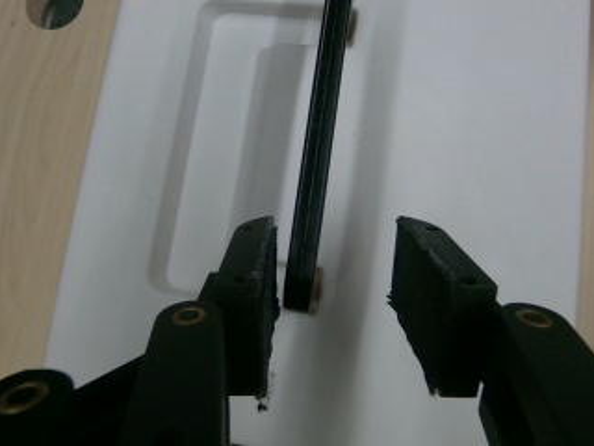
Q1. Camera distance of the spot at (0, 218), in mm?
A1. Around 308 millimeters

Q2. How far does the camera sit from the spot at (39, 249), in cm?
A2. Around 30.1 centimeters

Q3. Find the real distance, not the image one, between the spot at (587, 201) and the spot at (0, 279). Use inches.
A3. Around 16.7 inches

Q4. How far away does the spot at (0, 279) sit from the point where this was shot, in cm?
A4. Around 30.1 centimeters

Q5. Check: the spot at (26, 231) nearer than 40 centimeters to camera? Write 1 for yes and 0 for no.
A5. 1

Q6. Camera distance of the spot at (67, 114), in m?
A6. Around 0.316 meters

